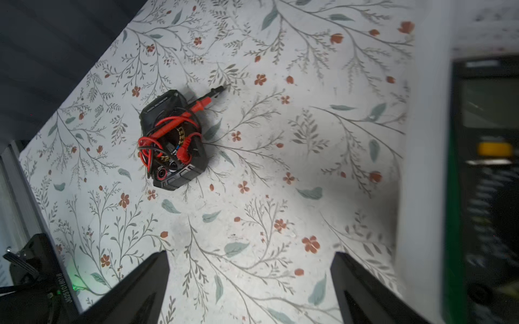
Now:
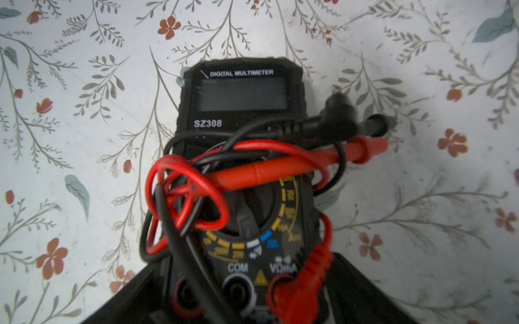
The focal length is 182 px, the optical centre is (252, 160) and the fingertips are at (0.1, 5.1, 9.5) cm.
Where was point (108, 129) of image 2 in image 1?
[127, 145]
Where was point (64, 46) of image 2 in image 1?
[98, 121]
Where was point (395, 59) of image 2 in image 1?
[230, 56]
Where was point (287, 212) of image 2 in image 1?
[182, 137]
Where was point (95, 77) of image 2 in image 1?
[114, 127]
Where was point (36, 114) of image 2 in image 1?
[98, 153]
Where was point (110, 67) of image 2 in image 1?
[119, 120]
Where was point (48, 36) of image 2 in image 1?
[90, 121]
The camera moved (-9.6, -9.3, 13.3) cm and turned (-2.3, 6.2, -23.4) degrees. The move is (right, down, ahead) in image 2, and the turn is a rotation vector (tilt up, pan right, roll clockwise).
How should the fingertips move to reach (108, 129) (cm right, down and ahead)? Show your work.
Match in image 1: (127, 145)
Lens distortion: small
With the camera's turn undone = (127, 145) rotated by (2.3, -6.2, 23.4) degrees = (115, 79)
Parallax in y = 79 - 129 = -50 px
Pixels from centre = 79 - 160 = -81 px
Depth = (focal length * move down - pixels from centre * move ahead) / parallax = (182 * (-9.3) - (-81) * 13.3) / (-50) = (-1692.6 - (-1077.3)) / (-50) = -615.3 / (-50) = 12.3 cm
Right of the camera ≈ -9.7 cm
Down from the camera ≈ -1.9 cm
Offset = (right, down, depth) - fingertips = (-9.7, -1.9, 12.3) - (0.1, 5.1, 9.5) = (-9.8, -7.0, 2.8) cm
If I closed now, would that point be between the fingertips? no
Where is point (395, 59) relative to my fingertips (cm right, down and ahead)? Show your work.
Match in image 1: (230, 56)
Lens distortion: small
With the camera's turn undone = (230, 56) rotated by (2.3, -6.2, 23.4) degrees = (256, 41)
Parallax in x = 256 - 395 = -139 px
Pixels from centre = 256 - 252 = 4 px
Depth = (focal length * move right - pixels from centre * move ahead) / parallax = (182 * (-9.6) - 4 * 13.3) / (-139) = (-1747.2 - 53.2) / (-139) = -1800.4 / (-139) = 13.0 cm
Right of the camera ≈ 10.3 cm
Down from the camera ≈ -6.7 cm
Offset = (right, down, depth) - fingertips = (10.3, -6.7, 13.0) - (0.1, 5.1, 9.5) = (10.2, -11.8, 3.5) cm
If I closed now, would that point be between the fingertips? no
